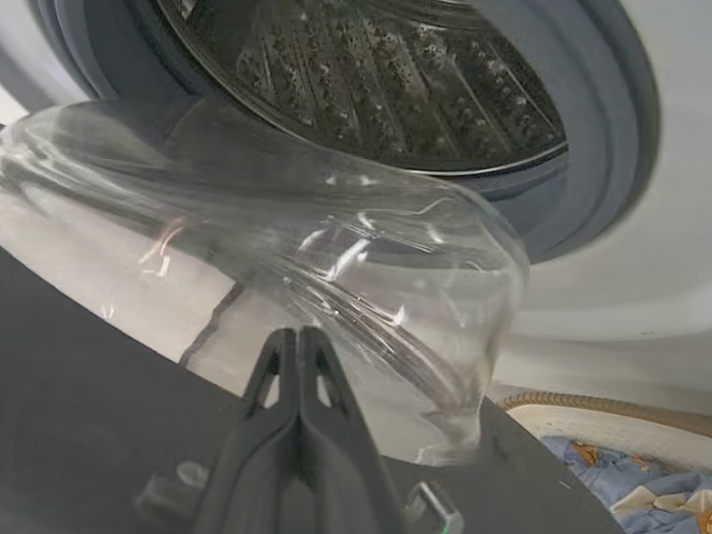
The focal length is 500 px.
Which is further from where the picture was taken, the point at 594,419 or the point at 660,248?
the point at 594,419

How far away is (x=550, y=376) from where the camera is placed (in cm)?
46.8

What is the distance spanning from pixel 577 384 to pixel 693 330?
187mm

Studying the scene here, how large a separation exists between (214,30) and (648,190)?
1.071 feet

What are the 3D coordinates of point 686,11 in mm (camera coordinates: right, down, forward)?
(73, -57, 118)

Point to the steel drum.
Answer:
(363, 52)

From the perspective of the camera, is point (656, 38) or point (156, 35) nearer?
point (656, 38)

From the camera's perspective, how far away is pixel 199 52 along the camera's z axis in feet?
1.213

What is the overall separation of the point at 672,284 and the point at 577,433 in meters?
0.258

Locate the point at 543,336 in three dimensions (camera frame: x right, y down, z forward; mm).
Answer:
(138, 52, 394)

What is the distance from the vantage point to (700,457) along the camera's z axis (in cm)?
39.5

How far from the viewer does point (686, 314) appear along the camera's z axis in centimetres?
27.7

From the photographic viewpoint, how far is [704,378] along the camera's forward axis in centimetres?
34.1

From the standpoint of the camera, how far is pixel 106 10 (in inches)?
10.63

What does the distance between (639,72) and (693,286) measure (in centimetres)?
15.1

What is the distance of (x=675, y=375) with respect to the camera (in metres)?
0.357

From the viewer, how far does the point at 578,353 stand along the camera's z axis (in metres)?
0.399

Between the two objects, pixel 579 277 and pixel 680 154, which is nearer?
pixel 680 154
